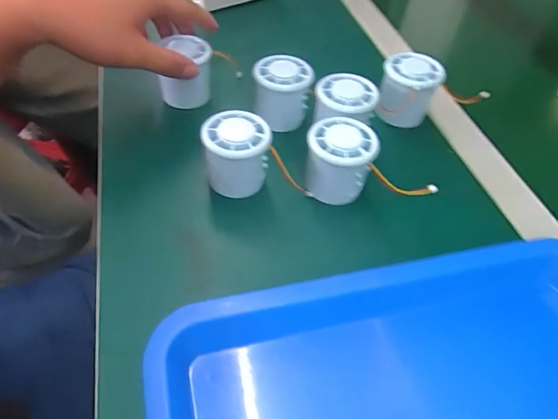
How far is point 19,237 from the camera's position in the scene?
81.2cm

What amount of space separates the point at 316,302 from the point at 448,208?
17.5cm

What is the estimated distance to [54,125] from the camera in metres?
0.87

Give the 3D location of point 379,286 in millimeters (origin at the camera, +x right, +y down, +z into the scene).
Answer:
(69, 53, 297)

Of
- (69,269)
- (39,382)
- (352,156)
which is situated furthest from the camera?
(69,269)

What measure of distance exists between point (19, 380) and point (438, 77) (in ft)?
1.61

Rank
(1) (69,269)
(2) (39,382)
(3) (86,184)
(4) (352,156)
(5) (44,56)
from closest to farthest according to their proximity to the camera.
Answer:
(4) (352,156), (2) (39,382), (1) (69,269), (5) (44,56), (3) (86,184)

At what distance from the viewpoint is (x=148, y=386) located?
0.25m

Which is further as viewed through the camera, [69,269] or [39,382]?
[69,269]

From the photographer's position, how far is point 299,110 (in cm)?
44.7

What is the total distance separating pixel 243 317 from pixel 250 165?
5.30 inches

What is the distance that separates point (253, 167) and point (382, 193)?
4.69 inches

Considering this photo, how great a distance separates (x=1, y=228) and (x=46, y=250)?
0.10 m

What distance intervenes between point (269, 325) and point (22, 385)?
10.21 inches

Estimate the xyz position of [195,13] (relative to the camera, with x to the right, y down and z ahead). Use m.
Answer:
(-0.078, -0.183, 0.395)

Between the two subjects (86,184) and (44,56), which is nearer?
(44,56)

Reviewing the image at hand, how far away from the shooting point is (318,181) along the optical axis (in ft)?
1.23

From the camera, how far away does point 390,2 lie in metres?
1.36

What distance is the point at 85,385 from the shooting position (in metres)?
0.40

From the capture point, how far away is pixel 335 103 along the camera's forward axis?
15.41 inches

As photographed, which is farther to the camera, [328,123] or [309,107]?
[309,107]

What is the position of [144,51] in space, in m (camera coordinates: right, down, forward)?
(-0.113, -0.133, 0.351)

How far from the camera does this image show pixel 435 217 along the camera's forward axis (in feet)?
1.28
